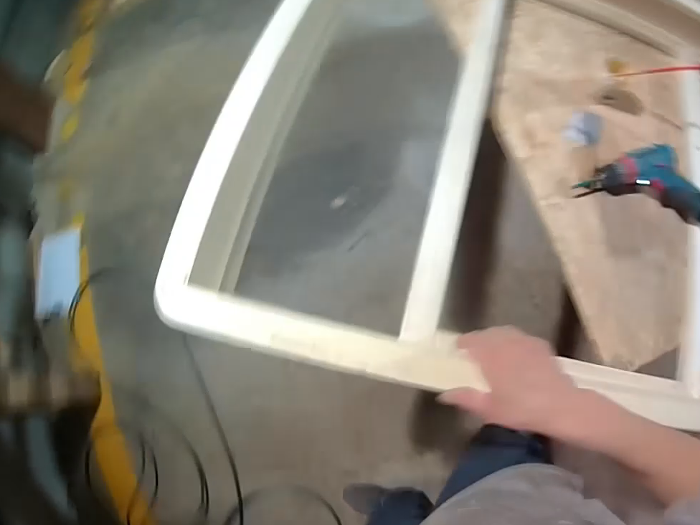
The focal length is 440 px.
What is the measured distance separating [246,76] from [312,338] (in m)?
0.366

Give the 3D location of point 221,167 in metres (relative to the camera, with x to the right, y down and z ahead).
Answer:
(-0.165, -0.119, 0.536)

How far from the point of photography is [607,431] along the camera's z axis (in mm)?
328

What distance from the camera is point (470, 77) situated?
26.44 inches

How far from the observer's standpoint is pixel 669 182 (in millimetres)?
607

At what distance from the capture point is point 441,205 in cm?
61.3

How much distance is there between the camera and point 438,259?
23.32 inches

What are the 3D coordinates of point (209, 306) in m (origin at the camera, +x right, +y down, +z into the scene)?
(-0.162, 0.047, 0.489)

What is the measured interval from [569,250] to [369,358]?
0.377m

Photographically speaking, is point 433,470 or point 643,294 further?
point 433,470

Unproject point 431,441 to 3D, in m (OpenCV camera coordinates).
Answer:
(0.251, 0.579, 1.331)

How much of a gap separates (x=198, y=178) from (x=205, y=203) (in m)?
0.037

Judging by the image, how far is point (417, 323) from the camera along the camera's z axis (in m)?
0.578

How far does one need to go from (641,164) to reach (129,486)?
1.726 metres

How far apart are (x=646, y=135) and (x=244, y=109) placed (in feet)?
2.366

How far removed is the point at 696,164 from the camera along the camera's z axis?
2.175 ft

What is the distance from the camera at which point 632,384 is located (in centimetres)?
50.0

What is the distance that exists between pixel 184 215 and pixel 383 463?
3.685 feet

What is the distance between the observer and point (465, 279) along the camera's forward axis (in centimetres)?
143.5
